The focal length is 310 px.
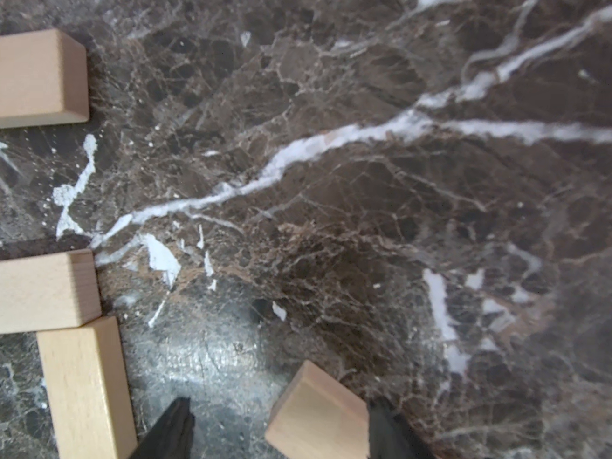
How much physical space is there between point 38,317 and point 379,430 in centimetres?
13.9

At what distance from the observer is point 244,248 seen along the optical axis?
0.416ft

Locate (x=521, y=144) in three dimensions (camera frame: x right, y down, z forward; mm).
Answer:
(74, -27, 116)

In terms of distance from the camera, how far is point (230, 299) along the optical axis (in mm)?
129

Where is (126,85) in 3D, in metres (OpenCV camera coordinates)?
(-0.075, -0.056, 0.126)

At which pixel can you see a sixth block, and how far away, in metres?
[324, 422], 0.114 metres

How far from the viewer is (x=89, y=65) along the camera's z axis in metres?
0.127

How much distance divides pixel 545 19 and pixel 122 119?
0.158m

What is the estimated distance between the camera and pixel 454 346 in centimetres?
12.2

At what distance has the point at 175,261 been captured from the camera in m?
0.130

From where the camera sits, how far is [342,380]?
127mm

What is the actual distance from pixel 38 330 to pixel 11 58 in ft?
0.338

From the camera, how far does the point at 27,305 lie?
12.2 cm

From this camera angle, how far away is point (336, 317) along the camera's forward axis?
4.94 inches

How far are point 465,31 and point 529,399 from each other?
0.409 ft
